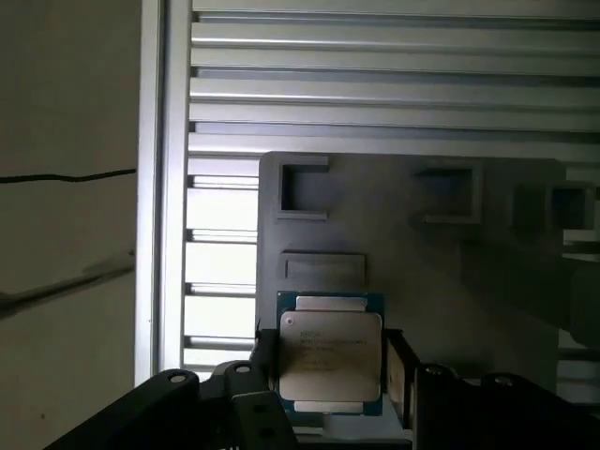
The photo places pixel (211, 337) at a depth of 0.275 meters.
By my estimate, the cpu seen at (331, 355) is 0.154 meters from the camera.
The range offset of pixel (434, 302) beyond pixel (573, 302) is 0.124 meters.
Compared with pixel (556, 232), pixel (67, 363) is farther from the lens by 0.873 meters.
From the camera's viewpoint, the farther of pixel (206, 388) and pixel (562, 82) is pixel (562, 82).
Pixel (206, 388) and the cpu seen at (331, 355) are 0.061 meters apart.
